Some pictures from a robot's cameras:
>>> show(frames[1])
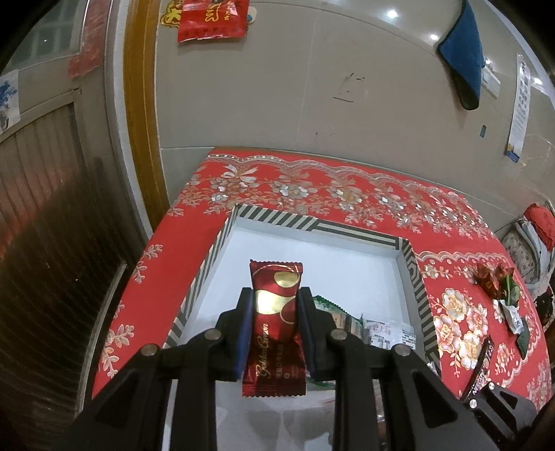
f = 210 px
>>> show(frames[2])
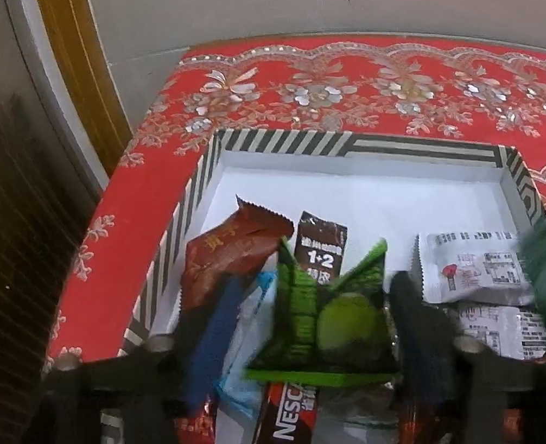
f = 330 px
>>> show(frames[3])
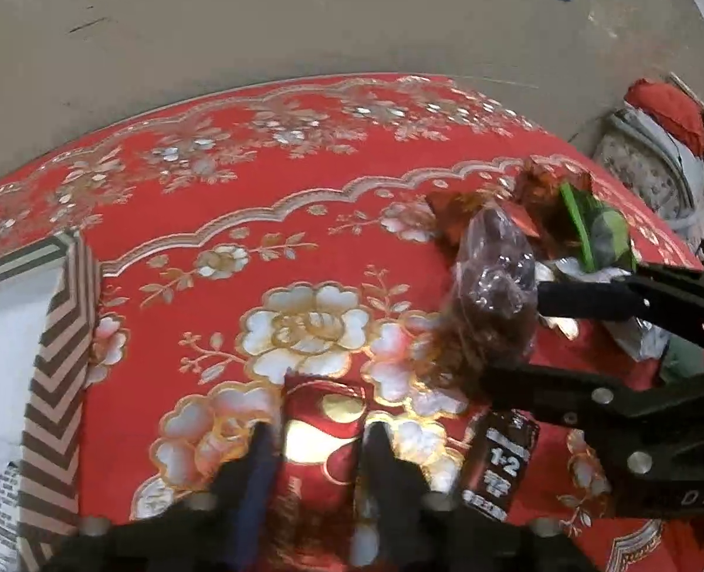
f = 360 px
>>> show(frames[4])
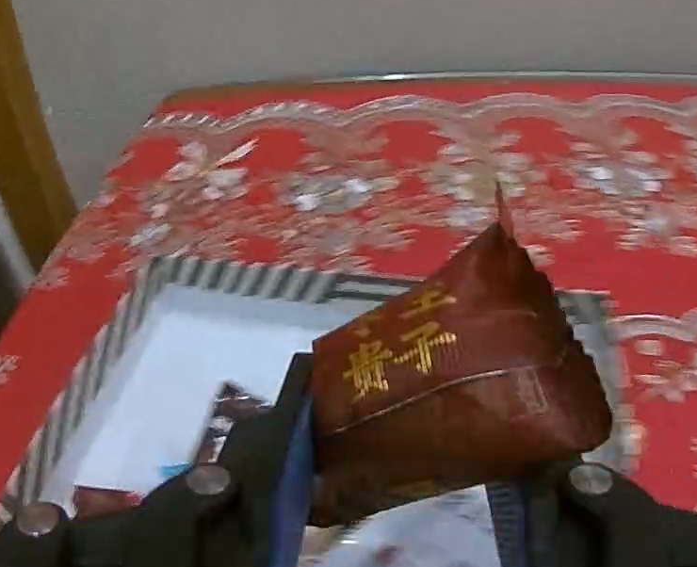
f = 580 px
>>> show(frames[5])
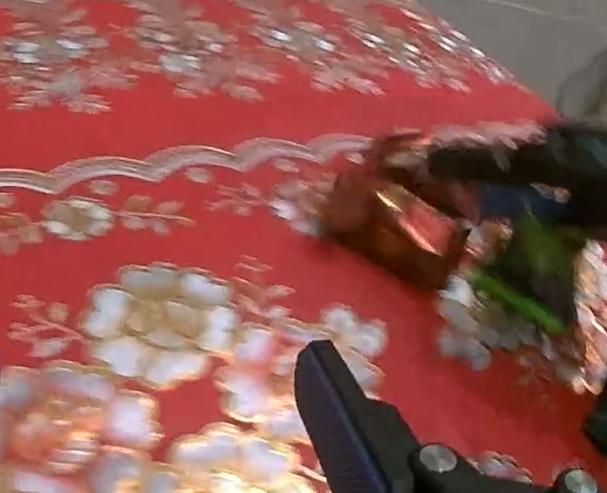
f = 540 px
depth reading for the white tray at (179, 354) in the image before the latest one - 11.1 in
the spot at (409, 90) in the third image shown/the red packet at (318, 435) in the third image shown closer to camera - the red packet at (318, 435) in the third image shown
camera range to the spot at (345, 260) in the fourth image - 13.0 in
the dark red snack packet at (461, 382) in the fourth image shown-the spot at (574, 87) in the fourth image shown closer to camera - the dark red snack packet at (461, 382) in the fourth image shown
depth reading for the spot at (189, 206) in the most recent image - 9.7 in
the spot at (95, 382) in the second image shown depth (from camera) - 2.7 in
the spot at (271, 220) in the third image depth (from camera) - 8.3 in
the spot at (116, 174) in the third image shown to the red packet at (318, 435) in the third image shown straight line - 11.3 in
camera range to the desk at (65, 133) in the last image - 10.2 in
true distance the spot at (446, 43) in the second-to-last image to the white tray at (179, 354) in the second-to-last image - 15.4 in
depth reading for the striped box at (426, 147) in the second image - 8.2 in
